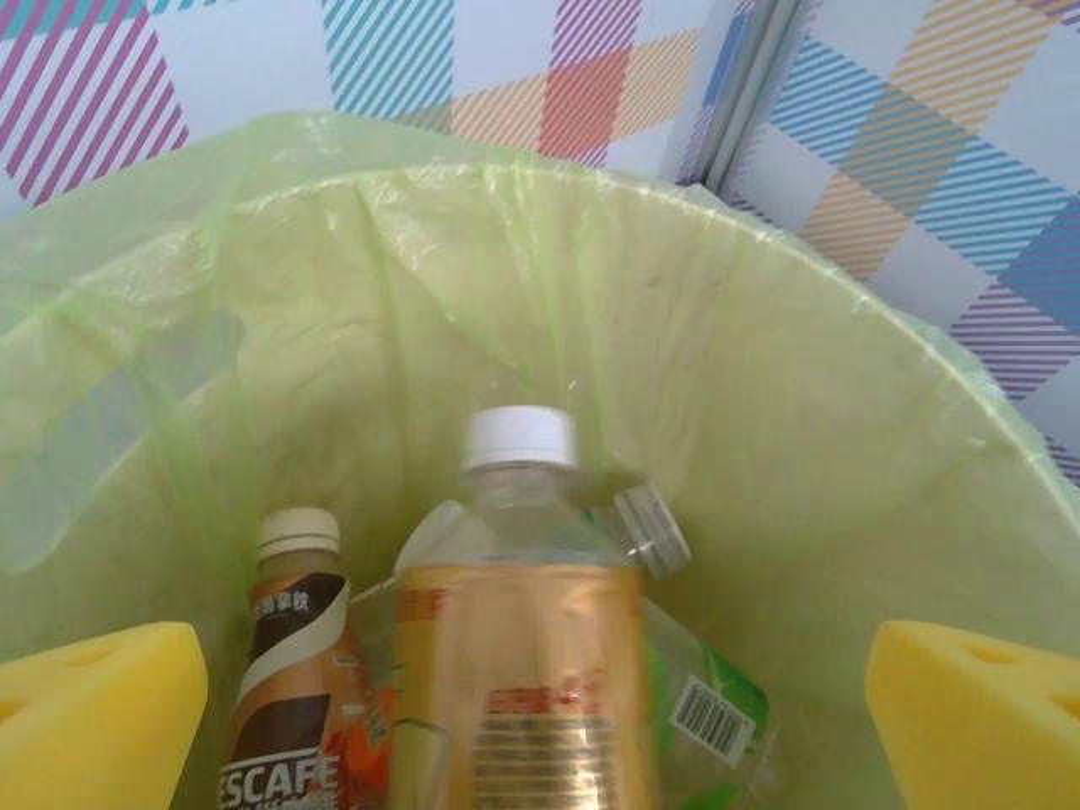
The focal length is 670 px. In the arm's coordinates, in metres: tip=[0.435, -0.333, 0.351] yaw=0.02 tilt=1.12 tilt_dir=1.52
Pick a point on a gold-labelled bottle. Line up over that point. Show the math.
Gold-labelled bottle: pixel (523, 658)
Where the gripper would land: (495, 749)
Gap right in the picture ≈ 0.005 m
Gap up in the picture ≈ 0.019 m
Picture right, in the arm's axes = (cos(yaw), sin(yaw)) = (cos(0.02), sin(0.02)) = (1.000, 0.020)
Picture up, in the arm's axes = (-sin(yaw), cos(yaw)) = (-0.020, 1.000)
Move = gap right · picture right + gap up · picture up = 0.005 · (1.000, 0.020) + 0.019 · (-0.020, 1.000) = (0.005, 0.019) m
Goal = tip + move = (0.435, -0.333) + (0.005, 0.019) = (0.440, -0.314) m
Distance to move = √(0.005² + 0.019²) = 0.01965 m
Lined up before the move (within 0.02 m)? 0.01965 < 0.02, so yes
